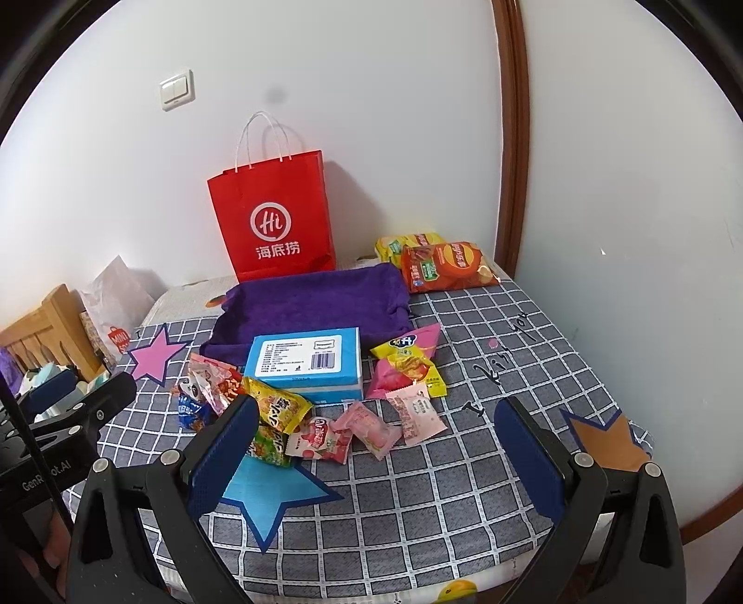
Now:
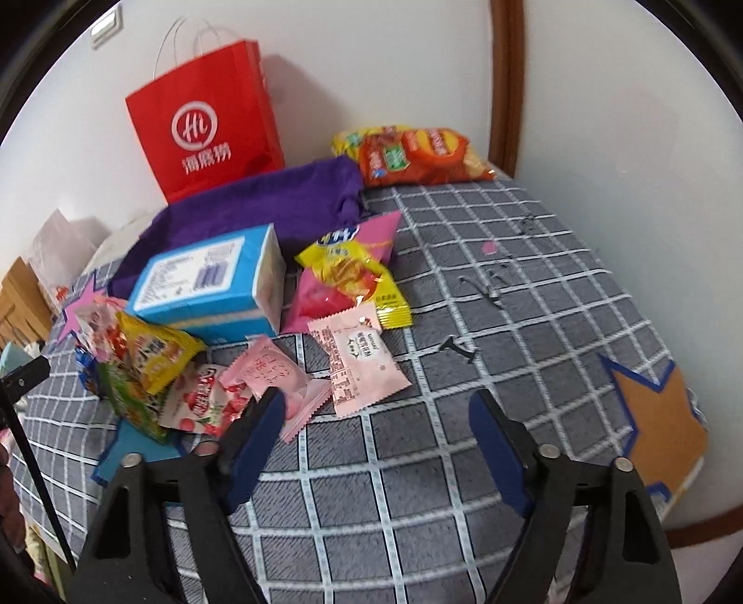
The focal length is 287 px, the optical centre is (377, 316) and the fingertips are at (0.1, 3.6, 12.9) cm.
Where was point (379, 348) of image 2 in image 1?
[430, 408]
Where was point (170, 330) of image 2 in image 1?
[288, 392]
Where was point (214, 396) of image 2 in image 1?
[328, 436]
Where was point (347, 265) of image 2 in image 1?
[411, 360]
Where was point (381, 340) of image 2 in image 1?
[430, 404]
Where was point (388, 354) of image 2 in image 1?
[435, 411]
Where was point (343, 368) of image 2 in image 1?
[410, 419]
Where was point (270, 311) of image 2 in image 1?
[360, 385]
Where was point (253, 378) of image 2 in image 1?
[356, 425]
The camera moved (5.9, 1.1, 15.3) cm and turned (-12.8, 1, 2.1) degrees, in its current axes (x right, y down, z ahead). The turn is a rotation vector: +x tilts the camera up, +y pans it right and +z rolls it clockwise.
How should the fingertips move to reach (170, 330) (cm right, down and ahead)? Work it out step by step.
Match in image 1: (288, 392)
Lens distortion: too large to triangulate
Estimated depth ≈ 19.4 cm
Right of the camera ≈ -17.4 cm
Down from the camera ≈ 1.2 cm
Offset = (right, down, depth) - fingertips = (-17.4, 1.2, 19.4) - (0.1, 3.6, 12.9) = (-17.5, -2.4, 6.5) cm
Between the fingers? no
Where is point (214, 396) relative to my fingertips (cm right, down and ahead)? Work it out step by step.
Match in image 1: (328, 436)
Lens distortion: too large to triangulate
Estimated depth ≈ 17.4 cm
Right of the camera ≈ -11.6 cm
Down from the camera ≈ 5.7 cm
Offset = (right, down, depth) - fingertips = (-11.6, 5.7, 17.4) - (0.1, 3.6, 12.9) = (-11.7, 2.1, 4.5) cm
Between the fingers? no
